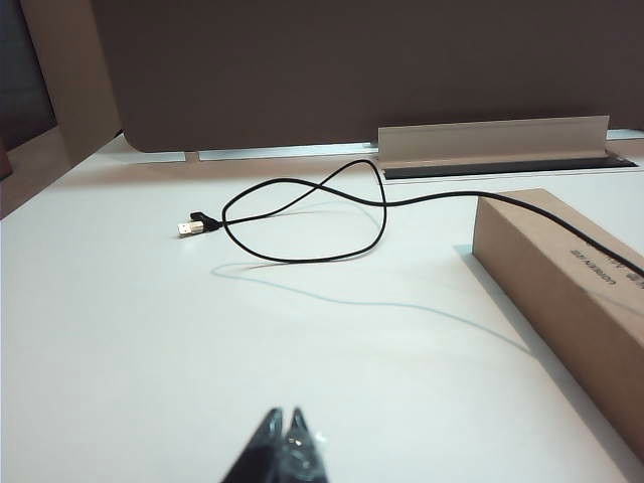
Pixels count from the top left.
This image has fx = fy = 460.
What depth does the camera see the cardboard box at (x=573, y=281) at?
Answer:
30.7 centimetres
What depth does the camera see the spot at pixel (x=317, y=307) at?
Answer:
40.2 centimetres
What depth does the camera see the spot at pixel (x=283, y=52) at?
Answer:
71.1 centimetres
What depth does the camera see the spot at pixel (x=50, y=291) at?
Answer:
44.5 centimetres
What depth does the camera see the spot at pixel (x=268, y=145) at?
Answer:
78.8 centimetres
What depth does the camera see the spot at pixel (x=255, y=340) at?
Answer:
36.6 centimetres
